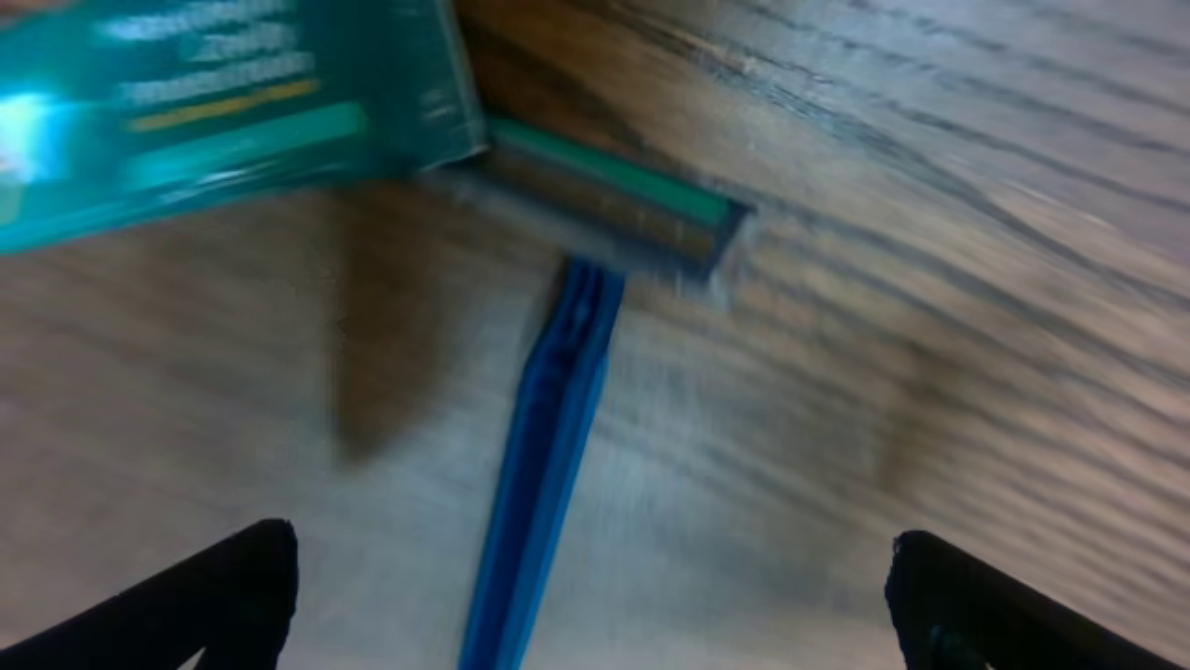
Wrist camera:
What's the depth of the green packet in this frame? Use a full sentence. Along the camera's viewing axis, the green packet is 0.072 metres out.
